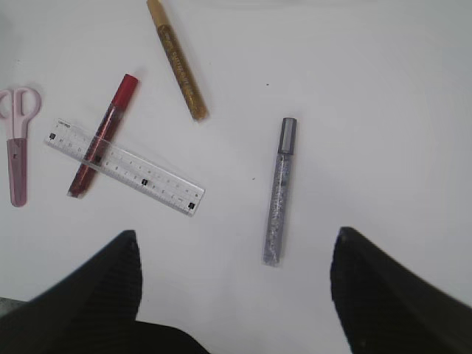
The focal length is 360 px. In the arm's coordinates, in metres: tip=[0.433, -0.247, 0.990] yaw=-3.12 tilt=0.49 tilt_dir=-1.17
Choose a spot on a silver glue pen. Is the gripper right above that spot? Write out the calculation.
Silver glue pen: pixel (273, 246)
Spot straight below the gripper: (273, 198)
Offset right in the picture: about -0.001 m
Offset up in the picture: about -0.041 m
Picture right, in the arm's axes = (cos(yaw), sin(yaw)) = (cos(-3.12), sin(-3.12)) = (-1.000, -0.022)
Picture up, in the arm's axes = (-sin(yaw), cos(yaw)) = (0.022, -1.000)
Move = offset right * picture right + offset up * picture up = -0.001 * (-1.000, -0.022) + (-0.041) * (0.022, -1.000) = (0.000, 0.041) m
Goal = tip + move = (0.433, -0.247) + (0.000, 0.041) = (0.433, -0.206) m
Length of the move = sqrt(0.000^2 + 0.041^2) = 0.041 m
Lined up (within 0.02 m)? 0.041 >= 0.02, so no
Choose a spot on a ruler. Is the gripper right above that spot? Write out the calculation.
Ruler: pixel (122, 165)
Spot straight below the gripper: (273, 198)
Offset right in the picture: about -0.144 m
Offset up in the picture: about 0.030 m
Picture right, in the arm's axes = (cos(yaw), sin(yaw)) = (cos(-3.12), sin(-3.12)) = (-1.000, -0.022)
Picture up, in the arm's axes = (-sin(yaw), cos(yaw)) = (0.022, -1.000)
Move = offset right * picture right + offset up * picture up = -0.144 * (-1.000, -0.022) + 0.030 * (0.022, -1.000) = (0.145, -0.027) m
Goal = tip + move = (0.433, -0.247) + (0.145, -0.027) = (0.578, -0.274) m
Length of the move = sqrt(0.145^2 + (-0.027)^2) = 0.147 m
Lined up (within 0.02 m)? 0.147 >= 0.02, so no
